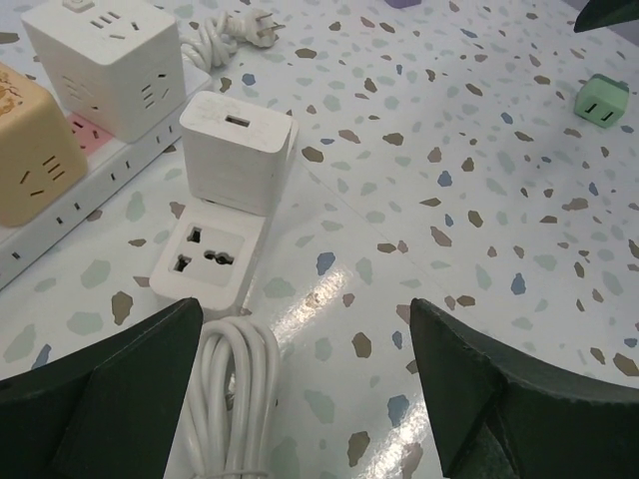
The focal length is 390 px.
(1) A list sorted from nearest to farthest from the camera puts the green plug seen at (602, 99) before the white plug seen at (236, 140). Is that order wrong or correct?
Solution: wrong
(2) If every pixel's x is replaced by image width minus x, does the white plug seen at (236, 140) then sit to the left or right of the green plug seen at (602, 99)?
Solution: right
(3) Is the x-value of the green plug seen at (602, 99) larger than that of the white plug seen at (236, 140) in the image?
Solution: yes
